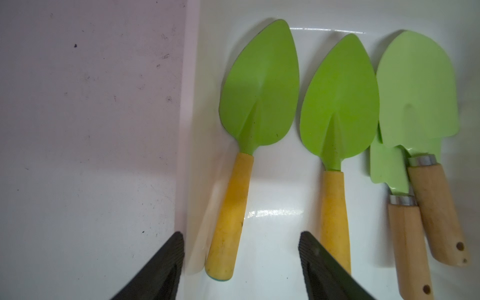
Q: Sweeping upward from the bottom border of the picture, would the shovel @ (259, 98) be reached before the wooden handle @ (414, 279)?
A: no
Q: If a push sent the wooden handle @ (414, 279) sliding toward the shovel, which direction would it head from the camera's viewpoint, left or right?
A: left
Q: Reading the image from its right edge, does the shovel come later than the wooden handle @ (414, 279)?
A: yes
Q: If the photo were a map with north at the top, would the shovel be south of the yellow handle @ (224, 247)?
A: no
